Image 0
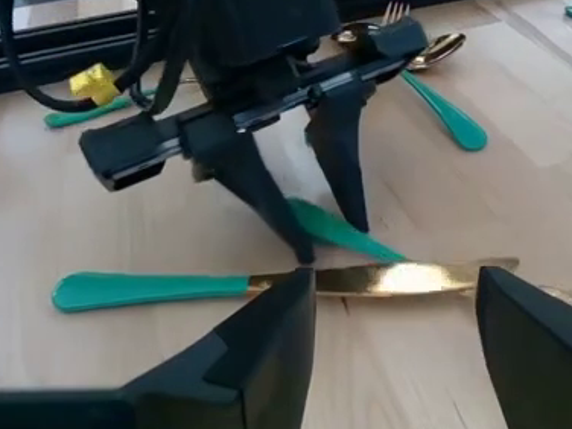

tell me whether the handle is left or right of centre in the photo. Left.
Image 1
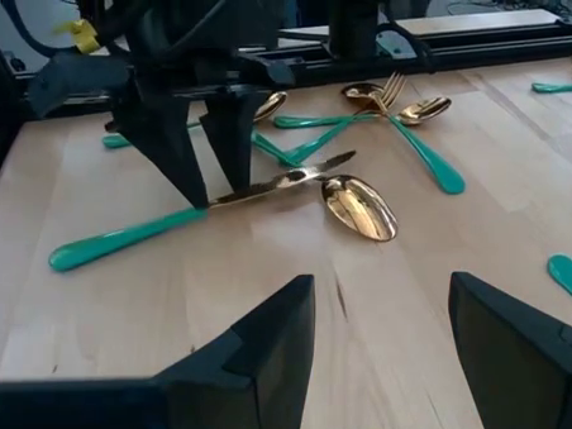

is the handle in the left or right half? Right.
